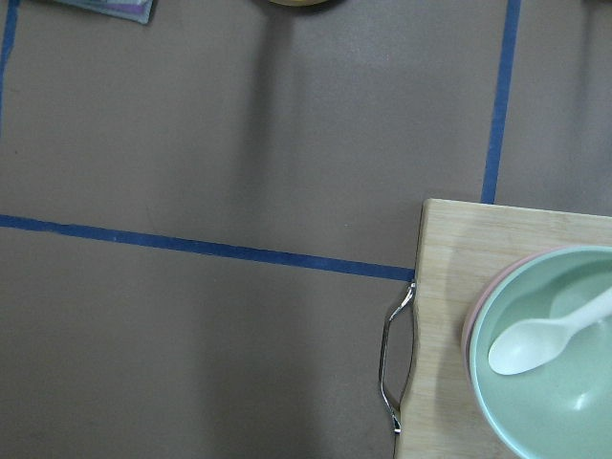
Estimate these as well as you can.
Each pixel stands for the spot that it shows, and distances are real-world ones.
I'd like to know the distance between the point at x=27, y=285 and the point at x=303, y=69. -> Around 28.4 cm
If you measured straight from the point at x=104, y=313 to the point at x=387, y=163 with a ruler, what would you get? -> Around 25.5 cm
Q: distance between the point at x=444, y=205 and the point at x=443, y=52? -> Around 12.1 cm
How much distance separates the camera from the point at x=27, y=285? -> Around 36.0 cm
what is distance of the point at x=387, y=163 to the camera -> Around 34.4 cm
How far away from the viewer does the point at x=444, y=205 sit? -> Around 32.7 cm
